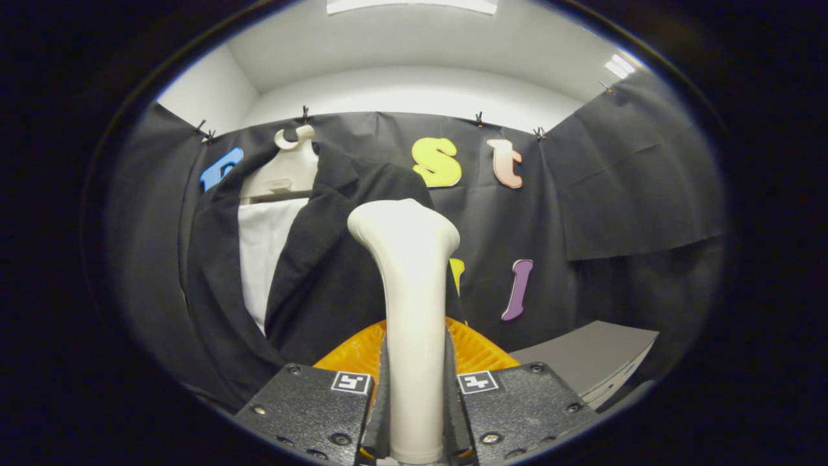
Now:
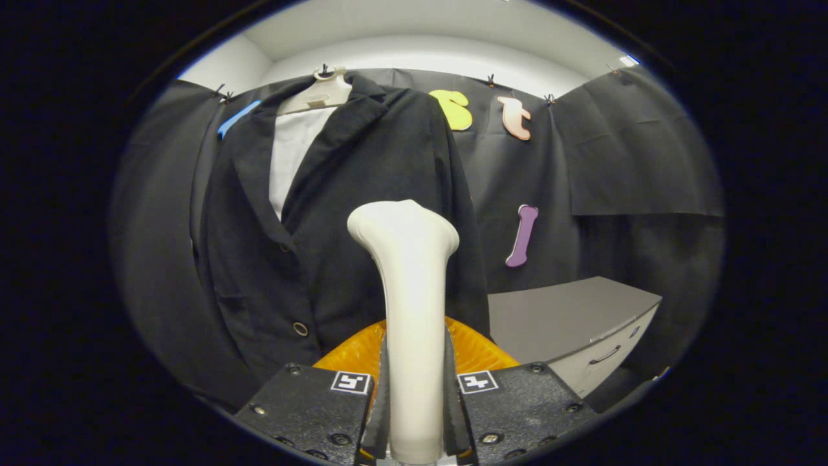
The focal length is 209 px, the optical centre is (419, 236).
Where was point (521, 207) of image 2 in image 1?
[516, 263]
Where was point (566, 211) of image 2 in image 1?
[562, 258]
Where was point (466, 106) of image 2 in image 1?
[454, 156]
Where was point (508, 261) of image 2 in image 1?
[504, 316]
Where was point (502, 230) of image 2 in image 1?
[496, 289]
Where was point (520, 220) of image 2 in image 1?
[515, 276]
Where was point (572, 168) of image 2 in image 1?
[566, 211]
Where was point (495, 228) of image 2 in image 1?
[489, 288]
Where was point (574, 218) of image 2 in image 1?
[570, 264]
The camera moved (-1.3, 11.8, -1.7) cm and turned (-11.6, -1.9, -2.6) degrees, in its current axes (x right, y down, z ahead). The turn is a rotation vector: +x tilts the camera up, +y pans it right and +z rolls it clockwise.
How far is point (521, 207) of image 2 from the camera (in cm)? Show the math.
Same point in image 1: (516, 263)
Lens distortion: too large to triangulate
Estimated depth ≈ 78.4 cm
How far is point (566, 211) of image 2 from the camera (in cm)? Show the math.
Same point in image 1: (562, 258)
Lens distortion: too large to triangulate
Estimated depth ≈ 79.2 cm
